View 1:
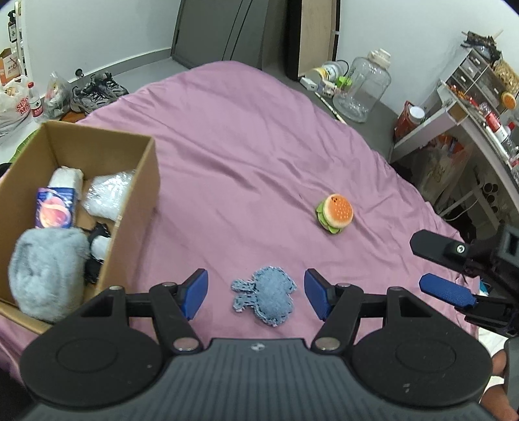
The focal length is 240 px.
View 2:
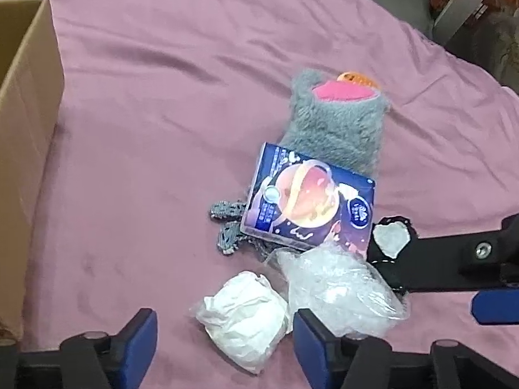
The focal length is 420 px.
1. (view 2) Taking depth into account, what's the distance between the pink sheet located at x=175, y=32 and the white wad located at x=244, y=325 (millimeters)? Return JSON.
{"estimate_mm": 296}
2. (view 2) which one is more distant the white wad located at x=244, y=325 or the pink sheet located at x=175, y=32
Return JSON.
{"estimate": "pink sheet"}
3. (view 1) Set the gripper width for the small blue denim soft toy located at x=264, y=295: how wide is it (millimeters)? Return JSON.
{"estimate_mm": 70}
